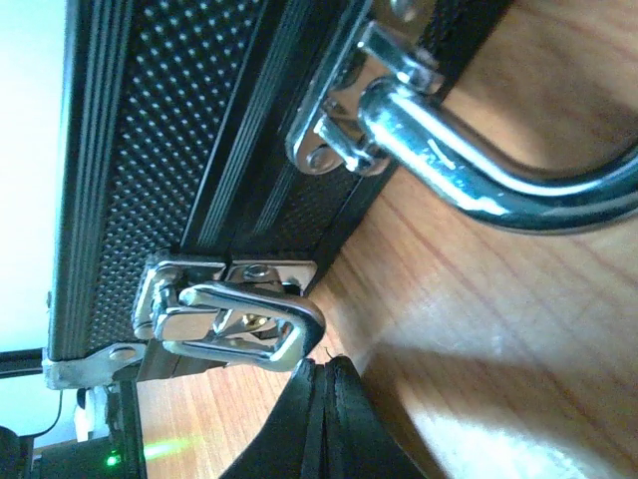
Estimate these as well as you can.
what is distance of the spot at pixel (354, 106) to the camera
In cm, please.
approximately 6.4 centimetres
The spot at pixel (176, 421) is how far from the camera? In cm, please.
approximately 23.1 centimetres
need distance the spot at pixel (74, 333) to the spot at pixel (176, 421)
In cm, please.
approximately 16.9 centimetres
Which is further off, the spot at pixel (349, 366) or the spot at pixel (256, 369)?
the spot at pixel (256, 369)
